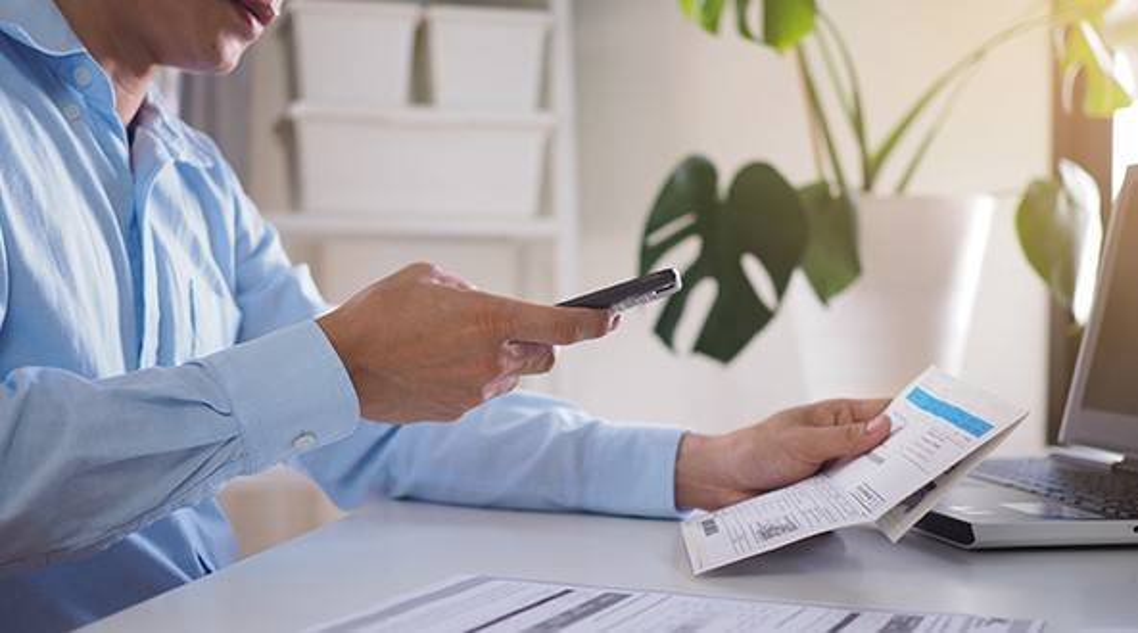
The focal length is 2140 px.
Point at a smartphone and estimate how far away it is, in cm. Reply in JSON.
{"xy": [630, 292], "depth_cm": 136.5}
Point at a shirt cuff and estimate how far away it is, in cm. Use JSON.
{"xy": [286, 394], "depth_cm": 137.3}
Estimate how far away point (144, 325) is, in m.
1.63
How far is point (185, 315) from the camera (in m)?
1.71
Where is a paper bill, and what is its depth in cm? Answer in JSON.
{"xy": [866, 480], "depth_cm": 143.8}
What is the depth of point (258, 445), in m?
1.38
